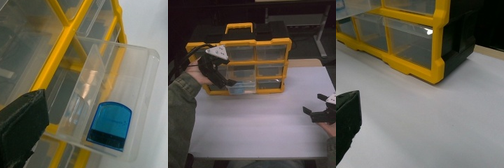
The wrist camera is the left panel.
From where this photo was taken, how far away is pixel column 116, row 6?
Around 28.3 cm

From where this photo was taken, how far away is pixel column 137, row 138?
Around 13.8 cm

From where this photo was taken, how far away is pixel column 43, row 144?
Around 20.1 cm

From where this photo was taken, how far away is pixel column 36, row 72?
Around 16.7 cm

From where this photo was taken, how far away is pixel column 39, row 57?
Around 16.7 cm

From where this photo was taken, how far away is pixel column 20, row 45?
Around 15.0 cm

